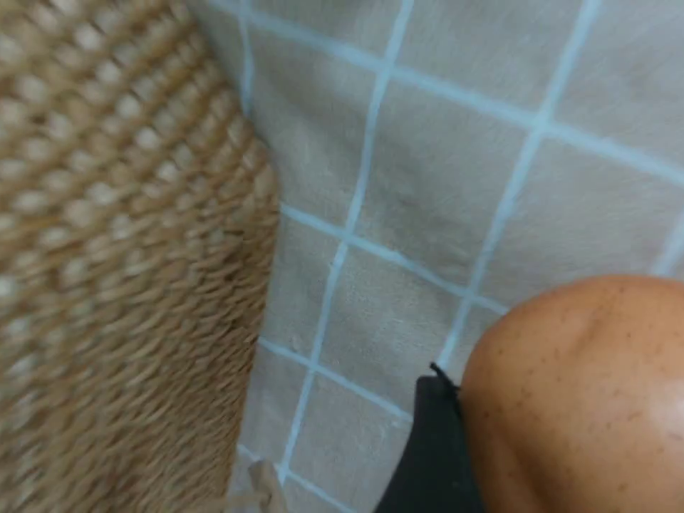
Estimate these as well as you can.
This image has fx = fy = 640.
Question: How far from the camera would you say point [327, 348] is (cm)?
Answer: 18.9

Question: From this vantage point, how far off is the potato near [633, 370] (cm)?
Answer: 9.4

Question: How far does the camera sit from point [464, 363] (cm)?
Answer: 17.1

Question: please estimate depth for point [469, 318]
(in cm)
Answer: 16.6

